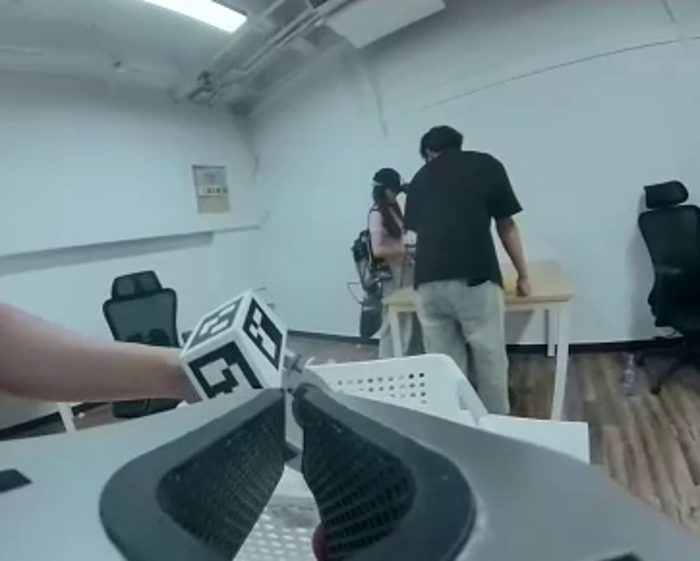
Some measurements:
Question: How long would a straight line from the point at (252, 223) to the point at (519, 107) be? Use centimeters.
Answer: 300.2 centimeters

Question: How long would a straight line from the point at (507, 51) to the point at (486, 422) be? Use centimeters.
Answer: 271.7 centimeters

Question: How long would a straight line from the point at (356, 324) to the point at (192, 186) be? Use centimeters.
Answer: 231.3 centimeters

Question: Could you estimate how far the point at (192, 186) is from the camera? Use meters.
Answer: 2.723 meters

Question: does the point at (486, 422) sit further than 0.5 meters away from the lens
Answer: No

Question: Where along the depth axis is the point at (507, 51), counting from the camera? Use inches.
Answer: 72.5 inches

